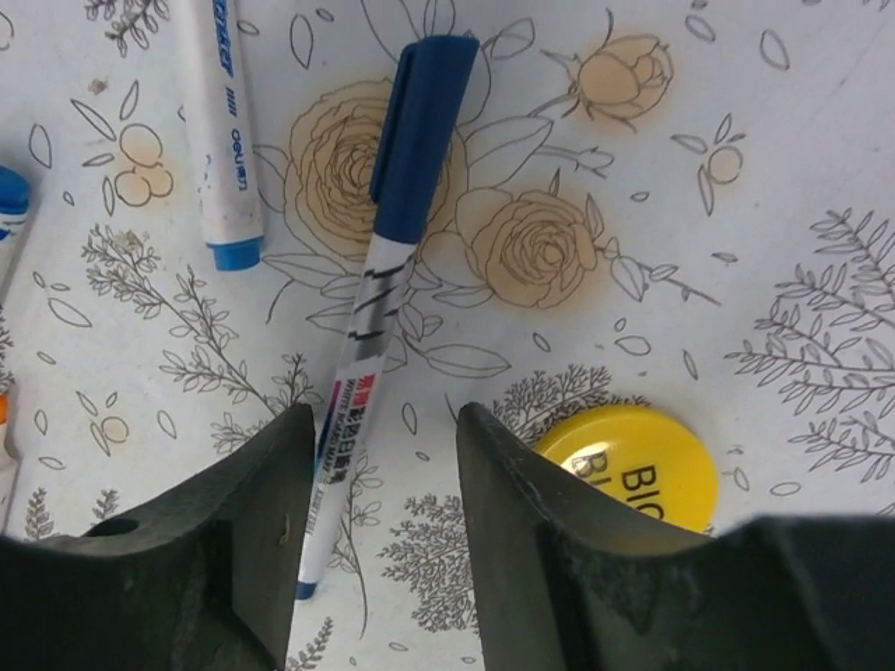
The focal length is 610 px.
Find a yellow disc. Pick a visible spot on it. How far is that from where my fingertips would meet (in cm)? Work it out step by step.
Where the fingertips would meet: pixel (384, 417), depth ≈ 14.9 cm
Yellow disc: pixel (623, 446), depth ≈ 14.8 cm
Ahead = object depth - fingertip depth = 14.8 - 14.9 = -0.1 cm
Right of the fingertips ≈ 5.8 cm
Down from the fingertips ≈ 0.7 cm
Straight-line distance = √(ahead² + right² + down²) = √((-0.1)² + 5.8² + 0.7²) = 5.8 cm
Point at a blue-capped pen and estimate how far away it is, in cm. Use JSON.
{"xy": [437, 59], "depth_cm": 11.7}
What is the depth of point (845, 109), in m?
0.126
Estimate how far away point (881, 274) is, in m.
0.137
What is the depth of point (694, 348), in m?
0.144
